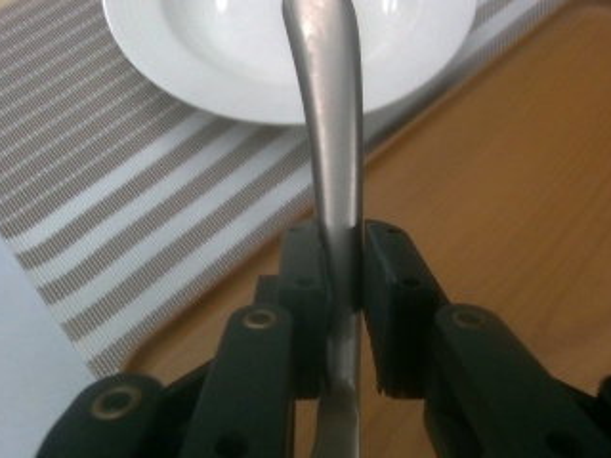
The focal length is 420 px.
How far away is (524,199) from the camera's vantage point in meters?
0.221

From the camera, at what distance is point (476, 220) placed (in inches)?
8.51

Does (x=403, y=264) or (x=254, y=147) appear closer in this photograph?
(x=403, y=264)

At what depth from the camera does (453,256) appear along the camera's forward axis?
209 millimetres

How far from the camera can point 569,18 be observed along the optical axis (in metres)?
0.261

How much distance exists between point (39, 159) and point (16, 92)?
0.051 metres

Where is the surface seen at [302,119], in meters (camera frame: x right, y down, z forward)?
(-0.001, -0.053, 0.199)

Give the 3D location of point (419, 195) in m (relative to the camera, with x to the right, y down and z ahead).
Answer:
(0.060, -0.018, 0.220)

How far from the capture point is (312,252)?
88 mm

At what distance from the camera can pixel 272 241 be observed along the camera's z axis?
203 millimetres

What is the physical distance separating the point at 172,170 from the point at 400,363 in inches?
7.24

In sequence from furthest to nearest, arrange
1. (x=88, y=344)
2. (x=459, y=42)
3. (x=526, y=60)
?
(x=526, y=60), (x=459, y=42), (x=88, y=344)

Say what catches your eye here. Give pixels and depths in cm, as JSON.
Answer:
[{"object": "utensil handle", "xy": [331, 123], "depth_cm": 9.7}]

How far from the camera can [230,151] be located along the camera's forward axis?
0.232 m

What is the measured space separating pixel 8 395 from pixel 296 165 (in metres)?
0.178

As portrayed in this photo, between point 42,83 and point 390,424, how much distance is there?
26.9 cm

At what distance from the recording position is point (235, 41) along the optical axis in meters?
0.249

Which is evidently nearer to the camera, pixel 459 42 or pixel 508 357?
pixel 508 357
